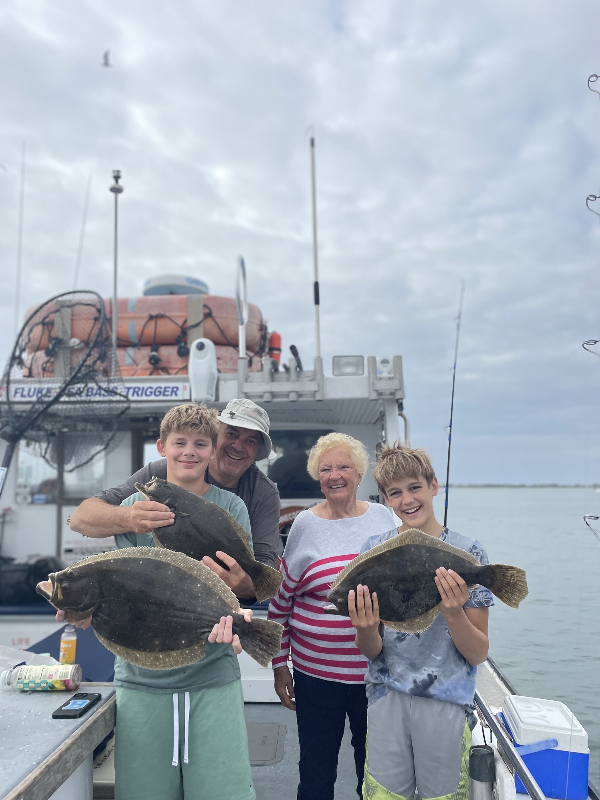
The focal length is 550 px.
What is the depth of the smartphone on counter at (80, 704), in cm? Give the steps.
Edge pixels: (52, 717), (101, 695)
Physical size ≈ 21.1 cm
Size in pixels = √((101 - 52)² + (717 - 695)²) = 54 px
Depth = focal length · physical size / size in pixels = 550 · 21.1 / 54 = 214.9 cm
